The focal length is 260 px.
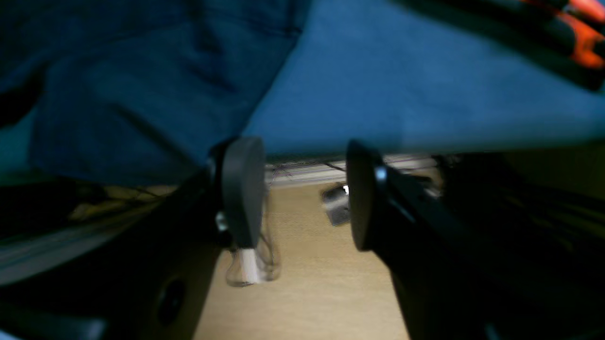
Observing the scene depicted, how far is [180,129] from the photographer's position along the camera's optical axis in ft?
0.704

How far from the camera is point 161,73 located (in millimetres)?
218

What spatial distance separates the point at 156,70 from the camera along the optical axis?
21.9 cm

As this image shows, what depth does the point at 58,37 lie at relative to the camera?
22.3 centimetres

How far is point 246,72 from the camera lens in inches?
8.43

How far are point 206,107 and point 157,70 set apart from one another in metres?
0.054

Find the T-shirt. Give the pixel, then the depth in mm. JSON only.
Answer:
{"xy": [132, 94], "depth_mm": 217}

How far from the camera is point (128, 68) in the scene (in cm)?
21.9

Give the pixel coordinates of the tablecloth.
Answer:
[401, 85]

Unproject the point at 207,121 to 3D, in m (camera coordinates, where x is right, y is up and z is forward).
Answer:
(-0.080, 0.041, 0.217)

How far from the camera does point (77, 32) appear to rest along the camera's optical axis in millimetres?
222

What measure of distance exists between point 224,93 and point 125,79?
0.085 m

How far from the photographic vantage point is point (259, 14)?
0.209 meters

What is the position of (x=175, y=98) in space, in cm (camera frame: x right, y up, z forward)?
(-10.7, 6.0, 21.7)

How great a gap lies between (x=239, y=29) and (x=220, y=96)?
5.5 cm

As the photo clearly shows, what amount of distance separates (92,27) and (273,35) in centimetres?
15.8
